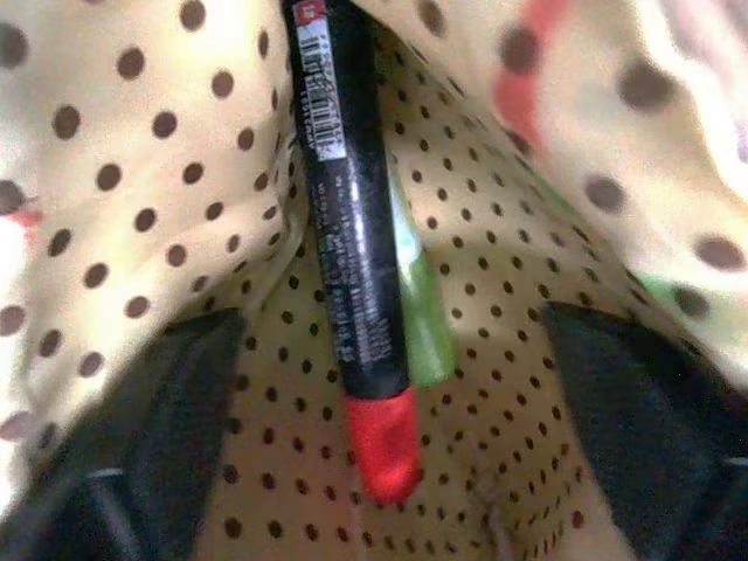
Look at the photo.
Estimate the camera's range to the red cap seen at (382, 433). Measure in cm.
12.2 centimeters.
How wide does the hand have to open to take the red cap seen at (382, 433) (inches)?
0.7 inches.
